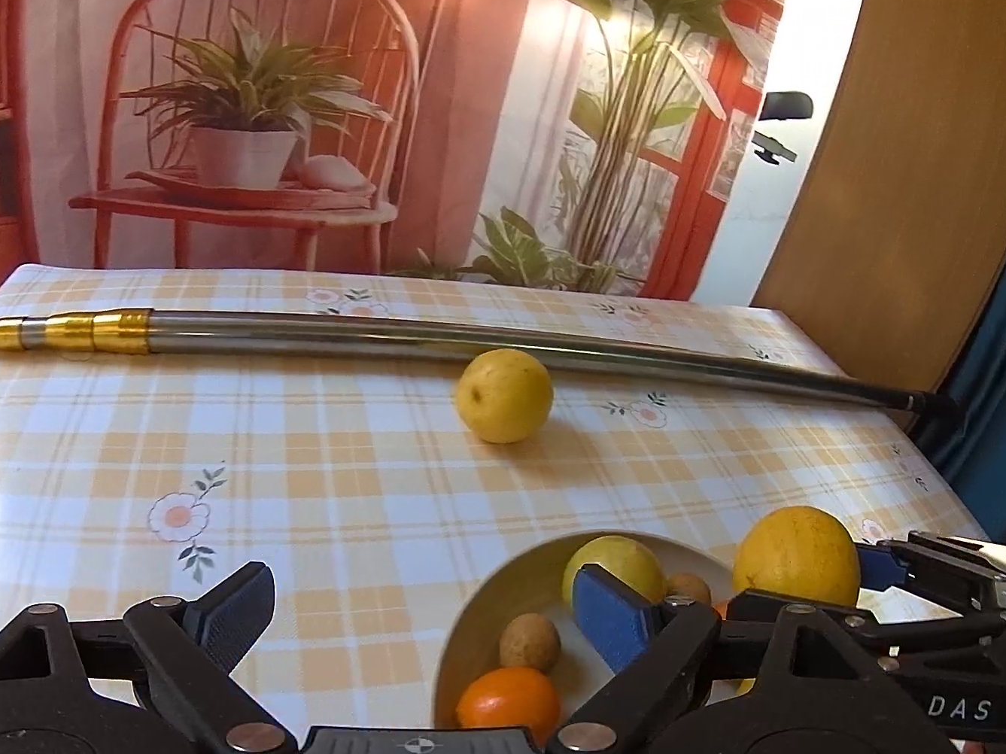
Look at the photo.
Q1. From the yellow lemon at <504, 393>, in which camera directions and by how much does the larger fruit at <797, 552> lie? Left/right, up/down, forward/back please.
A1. 8.8 cm to the right / 6.6 cm down / 14.1 cm back

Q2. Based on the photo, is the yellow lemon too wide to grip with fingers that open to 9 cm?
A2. no

